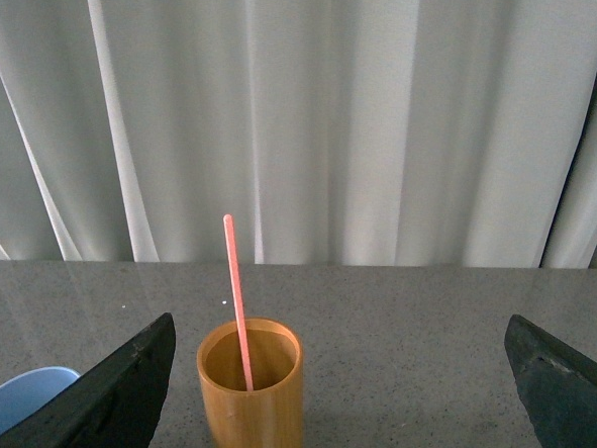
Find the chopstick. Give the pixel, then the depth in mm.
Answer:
(237, 295), 328 mm

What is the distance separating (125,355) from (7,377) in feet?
1.655

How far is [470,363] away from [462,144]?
0.951 feet

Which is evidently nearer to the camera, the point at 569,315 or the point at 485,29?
the point at 485,29

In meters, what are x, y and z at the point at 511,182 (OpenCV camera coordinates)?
(0.302, -0.059, 0.567)

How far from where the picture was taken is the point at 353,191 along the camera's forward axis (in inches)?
23.37

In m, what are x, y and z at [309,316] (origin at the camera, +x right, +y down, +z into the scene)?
(0.015, 0.123, 0.537)

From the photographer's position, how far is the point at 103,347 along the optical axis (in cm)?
49.3

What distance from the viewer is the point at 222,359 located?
0.334 meters

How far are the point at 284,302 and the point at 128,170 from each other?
0.288 meters

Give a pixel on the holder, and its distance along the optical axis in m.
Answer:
(250, 401), 0.277 m

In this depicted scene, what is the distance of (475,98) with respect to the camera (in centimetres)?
52.6

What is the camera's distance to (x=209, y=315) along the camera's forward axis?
543 millimetres

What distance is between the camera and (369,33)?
19.15 inches

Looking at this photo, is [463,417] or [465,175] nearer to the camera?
[463,417]

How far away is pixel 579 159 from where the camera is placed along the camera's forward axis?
0.559 m

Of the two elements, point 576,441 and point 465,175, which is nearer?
point 576,441

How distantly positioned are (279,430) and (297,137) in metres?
0.368

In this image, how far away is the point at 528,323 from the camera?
9.3 cm
